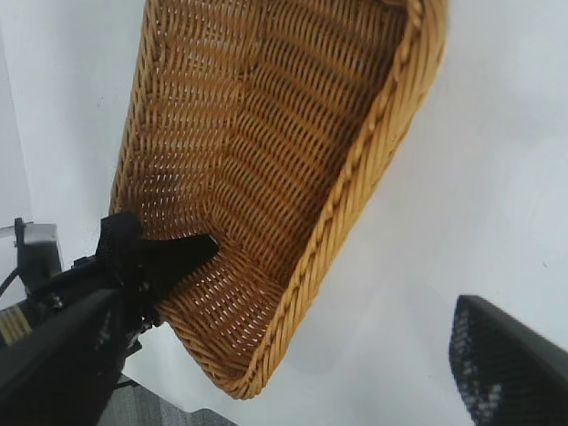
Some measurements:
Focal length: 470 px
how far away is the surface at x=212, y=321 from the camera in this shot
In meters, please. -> 0.336 meters
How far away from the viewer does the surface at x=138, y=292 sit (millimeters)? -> 335 millimeters
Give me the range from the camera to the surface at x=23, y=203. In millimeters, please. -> 694 millimeters
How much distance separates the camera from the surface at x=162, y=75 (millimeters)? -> 315 millimeters
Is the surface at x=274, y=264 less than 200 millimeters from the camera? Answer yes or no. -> no
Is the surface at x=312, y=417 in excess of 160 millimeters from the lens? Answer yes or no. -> yes
